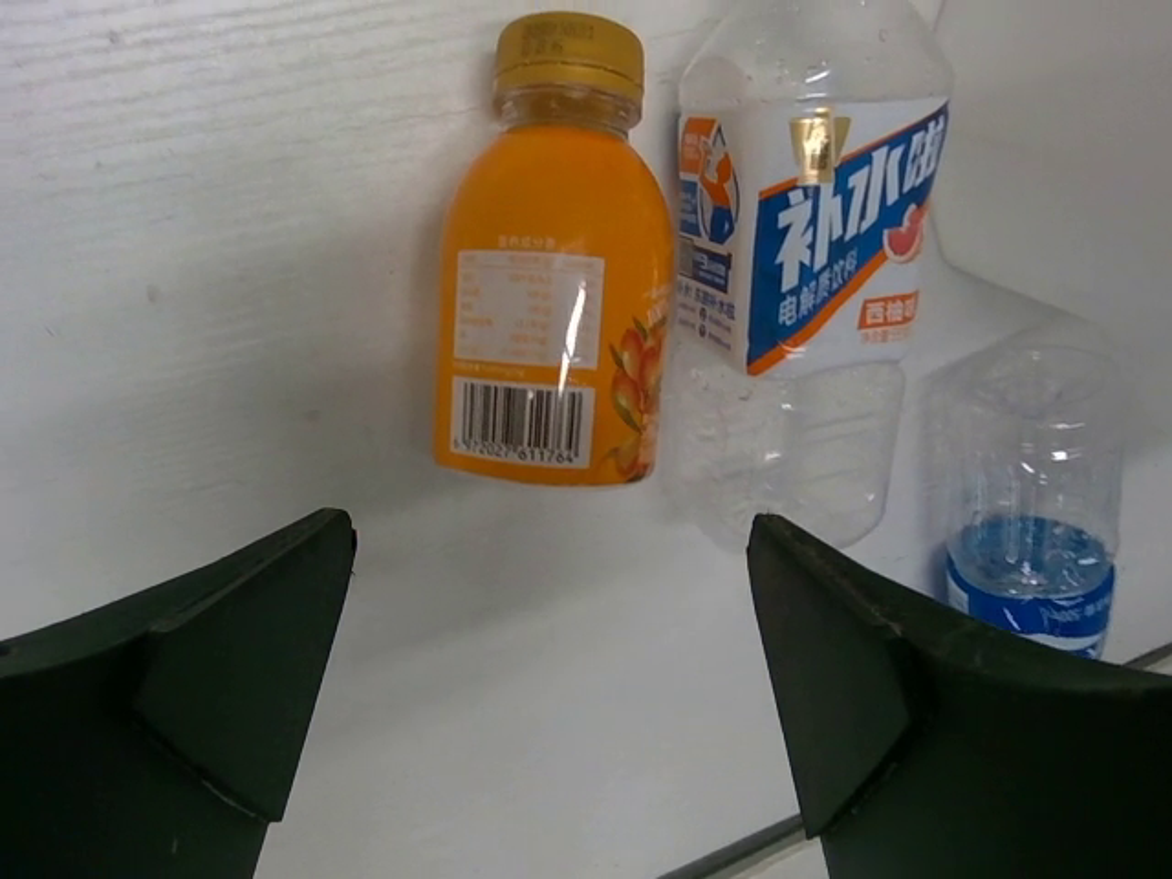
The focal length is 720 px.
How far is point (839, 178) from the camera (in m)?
0.183
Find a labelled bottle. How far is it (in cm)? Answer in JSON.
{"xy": [812, 99], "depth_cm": 17.5}
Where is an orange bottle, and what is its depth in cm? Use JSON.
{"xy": [559, 264], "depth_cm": 16.9}
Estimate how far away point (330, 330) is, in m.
0.217
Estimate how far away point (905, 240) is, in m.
0.197
